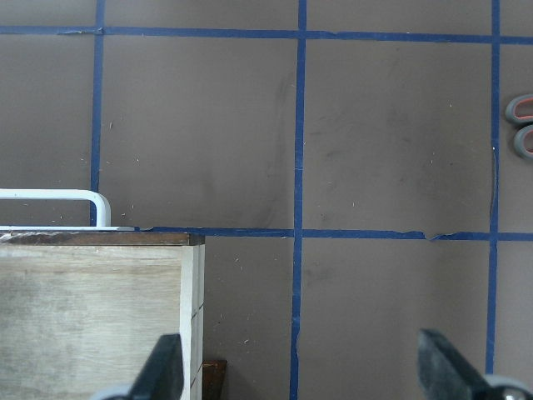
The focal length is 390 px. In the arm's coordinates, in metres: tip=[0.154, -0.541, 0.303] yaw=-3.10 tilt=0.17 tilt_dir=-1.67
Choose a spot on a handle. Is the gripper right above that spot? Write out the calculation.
Handle: at (102, 206)
Going straight down, the gripper lands at: (275, 264)
Offset right in the image ~ -0.145 m
Offset up in the image ~ 0.066 m
Image right, in the arm's axes = (cos(yaw), sin(yaw)) = (cos(-3.10), sin(-3.10)) = (-0.999, -0.042)
Image up, in the arm's axes = (-sin(yaw), cos(yaw)) = (0.042, -0.999)
Move = offset right * image right + offset up * image up = -0.145 * (-0.999, -0.042) + 0.066 * (0.042, -0.999) = (0.148, -0.060) m
Goal = tip + move = (0.154, -0.541) + (0.148, -0.060) = (0.302, -0.601) m
Distance to move = sqrt(0.148**2 + (-0.060)**2) = 0.160 m
Lined up (within 0.02 m)? 0.160 >= 0.02, so no
